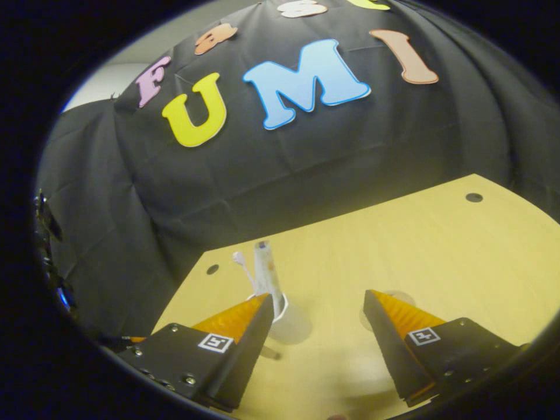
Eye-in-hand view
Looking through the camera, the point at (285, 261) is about 48.4 cm away.
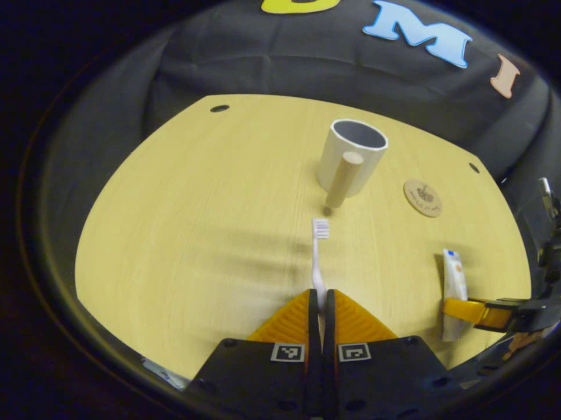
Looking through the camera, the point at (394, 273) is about 20.2 cm away.
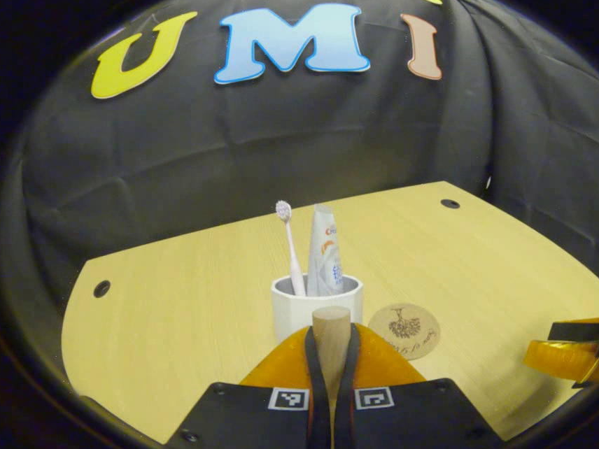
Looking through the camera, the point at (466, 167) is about 65.8 cm away.
